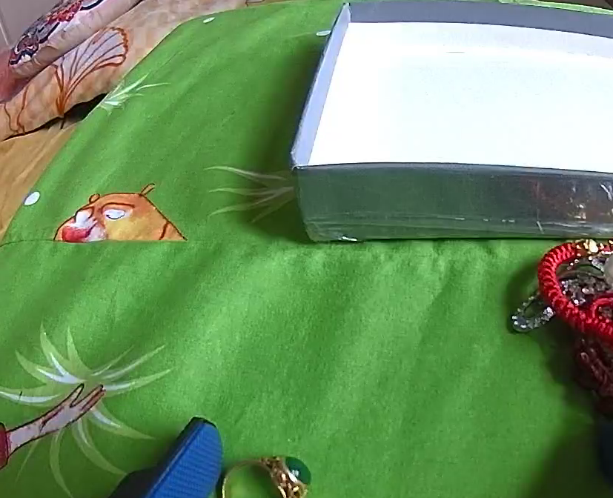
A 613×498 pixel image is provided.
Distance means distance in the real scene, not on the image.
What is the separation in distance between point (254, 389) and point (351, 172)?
0.068 metres

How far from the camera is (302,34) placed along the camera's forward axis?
294mm

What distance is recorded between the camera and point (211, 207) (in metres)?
0.181

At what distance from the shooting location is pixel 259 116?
22.4 centimetres

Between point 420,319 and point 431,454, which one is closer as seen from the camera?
point 431,454

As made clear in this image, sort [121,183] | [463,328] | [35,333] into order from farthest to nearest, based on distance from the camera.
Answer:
[121,183] > [35,333] > [463,328]

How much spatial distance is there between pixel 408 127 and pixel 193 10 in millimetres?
692

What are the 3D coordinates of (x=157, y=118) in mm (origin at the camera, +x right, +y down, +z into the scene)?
(-88, -75, 248)

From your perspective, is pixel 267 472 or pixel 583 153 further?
pixel 583 153

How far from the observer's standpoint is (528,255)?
0.448 feet

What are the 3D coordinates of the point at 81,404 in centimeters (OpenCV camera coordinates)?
(-7.6, 4.7, 13.1)

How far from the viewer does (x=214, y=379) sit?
130mm

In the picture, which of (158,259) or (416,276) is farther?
(158,259)

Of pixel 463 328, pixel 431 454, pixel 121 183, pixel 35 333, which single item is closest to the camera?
pixel 431 454

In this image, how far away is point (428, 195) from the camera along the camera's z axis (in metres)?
0.133

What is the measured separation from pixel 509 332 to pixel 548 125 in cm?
11.2

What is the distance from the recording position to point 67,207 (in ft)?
0.677

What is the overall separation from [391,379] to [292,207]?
0.258 feet

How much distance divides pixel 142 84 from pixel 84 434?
239 millimetres

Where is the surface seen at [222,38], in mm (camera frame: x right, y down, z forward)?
(-70, -158, 319)

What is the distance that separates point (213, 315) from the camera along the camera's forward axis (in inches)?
5.69

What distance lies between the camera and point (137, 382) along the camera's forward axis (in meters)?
0.133

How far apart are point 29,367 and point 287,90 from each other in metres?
0.182
